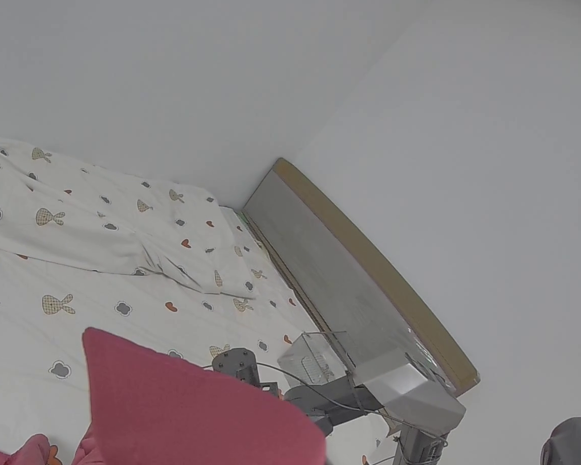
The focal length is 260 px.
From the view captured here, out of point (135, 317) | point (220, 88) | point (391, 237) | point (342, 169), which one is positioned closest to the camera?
point (135, 317)

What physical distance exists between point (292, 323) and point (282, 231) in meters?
0.548

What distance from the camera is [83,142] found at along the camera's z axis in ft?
2.816

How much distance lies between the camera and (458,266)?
1.036 meters

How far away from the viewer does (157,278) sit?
0.763m

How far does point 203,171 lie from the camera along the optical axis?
1.324 metres

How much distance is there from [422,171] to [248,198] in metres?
1.006

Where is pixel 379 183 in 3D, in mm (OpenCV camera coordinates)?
(451, -256, 1337)

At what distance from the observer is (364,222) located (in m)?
1.336

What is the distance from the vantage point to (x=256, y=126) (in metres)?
1.350

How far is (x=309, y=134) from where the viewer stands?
160.2 cm

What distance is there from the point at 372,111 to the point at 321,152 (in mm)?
372

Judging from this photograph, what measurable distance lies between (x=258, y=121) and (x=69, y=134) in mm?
866

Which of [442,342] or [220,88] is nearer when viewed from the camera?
[442,342]

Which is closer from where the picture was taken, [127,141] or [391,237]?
[127,141]

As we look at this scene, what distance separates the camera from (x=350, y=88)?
151.5 cm

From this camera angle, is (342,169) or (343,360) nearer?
(343,360)

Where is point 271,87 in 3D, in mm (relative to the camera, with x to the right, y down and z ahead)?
(-81, -713, 1241)

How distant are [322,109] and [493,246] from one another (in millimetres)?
1139

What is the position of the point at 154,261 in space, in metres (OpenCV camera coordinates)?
(-0.418, 0.077, 0.747)

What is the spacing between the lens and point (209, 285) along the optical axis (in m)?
0.849

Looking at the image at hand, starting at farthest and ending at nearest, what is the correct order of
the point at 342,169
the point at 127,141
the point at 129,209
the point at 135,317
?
the point at 342,169 → the point at 127,141 → the point at 129,209 → the point at 135,317

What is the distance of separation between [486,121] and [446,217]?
20.25 inches
